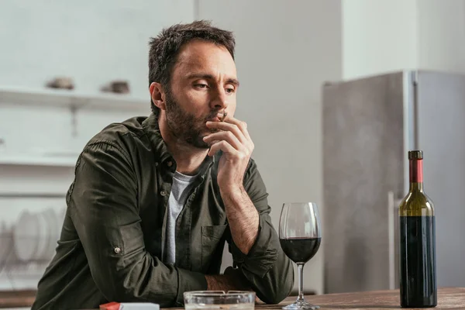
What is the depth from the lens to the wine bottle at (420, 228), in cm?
192.8
